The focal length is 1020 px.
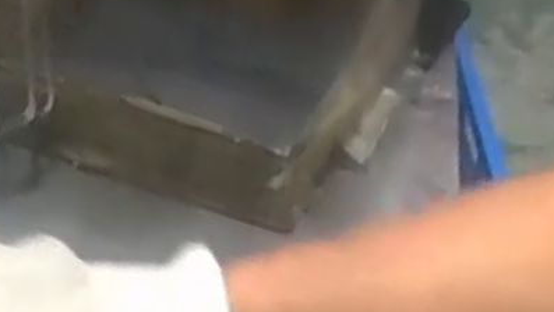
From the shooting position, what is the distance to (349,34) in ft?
2.265

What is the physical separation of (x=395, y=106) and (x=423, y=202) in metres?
0.061

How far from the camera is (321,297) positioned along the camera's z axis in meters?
0.353

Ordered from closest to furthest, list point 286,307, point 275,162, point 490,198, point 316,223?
point 286,307 < point 490,198 < point 275,162 < point 316,223

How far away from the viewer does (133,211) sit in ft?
1.967

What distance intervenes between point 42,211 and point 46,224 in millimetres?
12

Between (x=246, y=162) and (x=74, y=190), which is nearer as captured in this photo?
(x=246, y=162)

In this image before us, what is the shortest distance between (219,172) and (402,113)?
13.0cm

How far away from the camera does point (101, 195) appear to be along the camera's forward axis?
0.598m

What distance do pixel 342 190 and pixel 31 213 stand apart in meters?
0.183

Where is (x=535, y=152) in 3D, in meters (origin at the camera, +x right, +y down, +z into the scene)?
(0.380, -0.005, 1.501)

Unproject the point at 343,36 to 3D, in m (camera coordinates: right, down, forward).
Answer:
(0.046, -0.081, 0.692)

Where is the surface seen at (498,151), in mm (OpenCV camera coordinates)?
(312, -7, 1435)

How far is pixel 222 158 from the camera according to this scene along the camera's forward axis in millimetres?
547

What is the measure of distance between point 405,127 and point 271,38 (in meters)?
0.137

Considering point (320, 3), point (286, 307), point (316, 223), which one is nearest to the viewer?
point (286, 307)

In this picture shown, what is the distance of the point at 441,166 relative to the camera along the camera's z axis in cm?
62.0

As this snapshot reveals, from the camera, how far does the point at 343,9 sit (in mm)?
679

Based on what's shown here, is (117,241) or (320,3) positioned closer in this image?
(117,241)

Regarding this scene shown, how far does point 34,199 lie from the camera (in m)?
0.594

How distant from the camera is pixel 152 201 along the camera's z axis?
59.8 cm

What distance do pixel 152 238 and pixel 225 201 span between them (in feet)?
0.177

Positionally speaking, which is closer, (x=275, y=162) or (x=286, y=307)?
(x=286, y=307)
